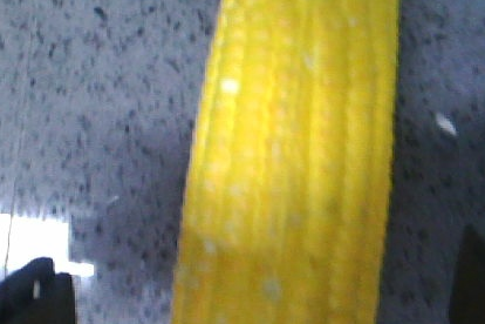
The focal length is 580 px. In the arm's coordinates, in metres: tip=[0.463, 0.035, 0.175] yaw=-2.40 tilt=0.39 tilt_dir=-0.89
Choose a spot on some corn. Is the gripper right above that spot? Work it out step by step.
Corn: pixel (282, 231)
Spot straight below the gripper: (263, 285)
Error right in the picture ≈ 0.004 m
Error up in the picture ≈ 0.011 m
Picture right, in the arm's axes = (cos(yaw), sin(yaw)) = (cos(-2.40), sin(-2.40)) = (-0.737, -0.675)
Picture up, in the arm's axes = (-sin(yaw), cos(yaw)) = (0.675, -0.737)
Move = error right × picture right + error up × picture up = 0.004 × (-0.737, -0.675) + 0.011 × (0.675, -0.737) = (0.004, -0.011) m
Goal = tip + move = (0.463, 0.035) + (0.004, -0.011) = (0.467, 0.024) m
Distance to move = √(0.004² + (-0.011)²) = 0.012 m
Lined up (within 0.02 m)? 0.012 < 0.02, so yes
